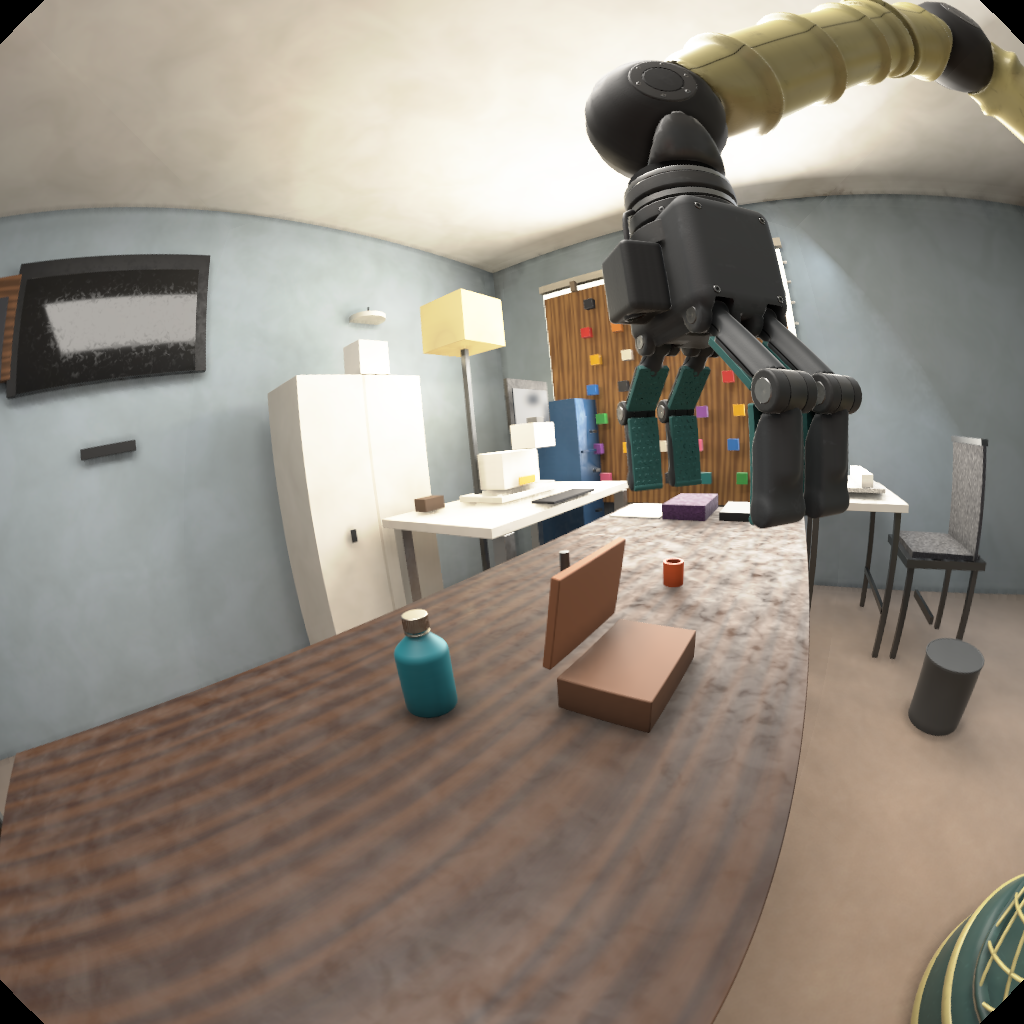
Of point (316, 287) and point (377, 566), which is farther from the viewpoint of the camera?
point (316, 287)

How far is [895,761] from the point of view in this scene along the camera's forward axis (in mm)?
780

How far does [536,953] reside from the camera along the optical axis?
16.7 centimetres

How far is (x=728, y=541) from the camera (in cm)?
106.3

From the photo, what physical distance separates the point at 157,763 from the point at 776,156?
3157 millimetres

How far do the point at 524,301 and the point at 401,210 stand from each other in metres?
1.407

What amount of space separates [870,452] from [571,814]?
109.01 inches

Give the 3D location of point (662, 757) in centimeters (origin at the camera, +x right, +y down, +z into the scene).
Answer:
(15.3, 25.0, 35.6)

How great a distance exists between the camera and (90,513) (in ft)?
4.030

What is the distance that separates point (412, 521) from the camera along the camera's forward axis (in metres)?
1.745

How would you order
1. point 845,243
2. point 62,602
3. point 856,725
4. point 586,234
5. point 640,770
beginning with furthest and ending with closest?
point 586,234 → point 845,243 → point 62,602 → point 856,725 → point 640,770

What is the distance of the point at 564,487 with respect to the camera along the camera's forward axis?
238.8 centimetres

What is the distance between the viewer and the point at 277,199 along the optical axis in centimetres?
161.5

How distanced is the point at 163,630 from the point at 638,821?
2.253 meters

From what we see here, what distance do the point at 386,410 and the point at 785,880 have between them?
2.346 m

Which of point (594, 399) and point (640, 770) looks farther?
point (594, 399)

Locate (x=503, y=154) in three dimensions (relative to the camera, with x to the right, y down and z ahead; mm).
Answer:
(-44, -1871, 1626)

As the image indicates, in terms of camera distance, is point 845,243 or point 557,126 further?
point 845,243

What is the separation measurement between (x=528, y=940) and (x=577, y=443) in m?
2.684

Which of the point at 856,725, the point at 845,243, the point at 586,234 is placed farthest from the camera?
the point at 586,234

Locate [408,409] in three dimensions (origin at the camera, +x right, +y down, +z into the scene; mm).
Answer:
(-528, -523, 2047)

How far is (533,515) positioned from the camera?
1.659 metres

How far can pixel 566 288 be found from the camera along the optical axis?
2.955m
